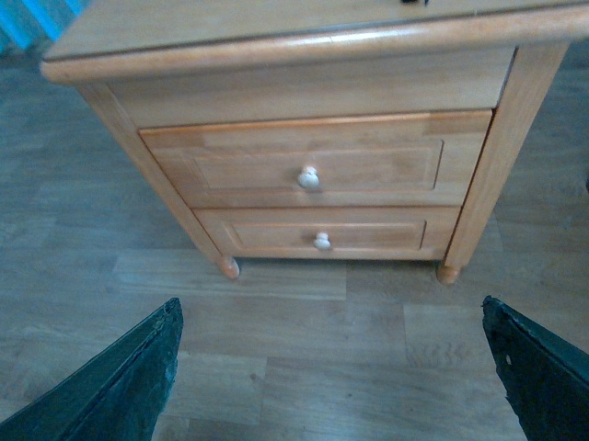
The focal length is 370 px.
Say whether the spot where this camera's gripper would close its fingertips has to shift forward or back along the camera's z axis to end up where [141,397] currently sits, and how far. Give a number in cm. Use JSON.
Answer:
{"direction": "back", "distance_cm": 2.3}

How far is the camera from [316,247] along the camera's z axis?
1.832 ft

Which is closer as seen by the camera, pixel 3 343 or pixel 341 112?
pixel 341 112

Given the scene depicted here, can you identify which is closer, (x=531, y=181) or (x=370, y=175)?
(x=370, y=175)

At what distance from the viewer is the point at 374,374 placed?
596mm

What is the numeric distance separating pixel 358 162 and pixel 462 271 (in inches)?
15.12

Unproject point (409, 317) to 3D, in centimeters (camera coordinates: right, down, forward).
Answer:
(20.0, 16.1, 63.8)

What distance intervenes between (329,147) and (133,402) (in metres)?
0.35

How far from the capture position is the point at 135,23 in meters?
0.35

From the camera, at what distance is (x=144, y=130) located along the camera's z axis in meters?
0.41

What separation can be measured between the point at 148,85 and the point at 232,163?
0.12 meters

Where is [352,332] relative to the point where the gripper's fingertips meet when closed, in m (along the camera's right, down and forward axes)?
(0.093, 0.165, 0.540)

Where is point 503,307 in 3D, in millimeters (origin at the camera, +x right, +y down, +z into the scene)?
(53, 21, 92)

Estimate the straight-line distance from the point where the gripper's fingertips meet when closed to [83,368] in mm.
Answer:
58

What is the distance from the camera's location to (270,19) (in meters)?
0.31

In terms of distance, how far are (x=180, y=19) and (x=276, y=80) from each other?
10.8cm

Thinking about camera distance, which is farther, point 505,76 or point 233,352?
point 233,352

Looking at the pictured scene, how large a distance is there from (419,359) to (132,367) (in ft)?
1.99

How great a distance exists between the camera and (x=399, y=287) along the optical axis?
671 mm

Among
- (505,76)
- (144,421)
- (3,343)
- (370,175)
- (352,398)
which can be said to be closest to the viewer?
(144,421)

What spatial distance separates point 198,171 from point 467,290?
50.2 centimetres

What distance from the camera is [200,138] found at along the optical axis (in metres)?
0.40

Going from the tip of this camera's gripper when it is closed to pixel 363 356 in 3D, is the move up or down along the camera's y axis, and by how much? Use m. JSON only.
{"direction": "down", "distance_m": 0.198}

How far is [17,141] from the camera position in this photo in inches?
44.67

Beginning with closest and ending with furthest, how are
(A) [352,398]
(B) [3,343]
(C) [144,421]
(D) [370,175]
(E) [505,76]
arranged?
(C) [144,421] < (E) [505,76] < (D) [370,175] < (A) [352,398] < (B) [3,343]

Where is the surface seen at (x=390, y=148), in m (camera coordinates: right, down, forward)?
(0.100, -0.081, 0.384)

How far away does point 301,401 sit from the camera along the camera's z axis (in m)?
0.59
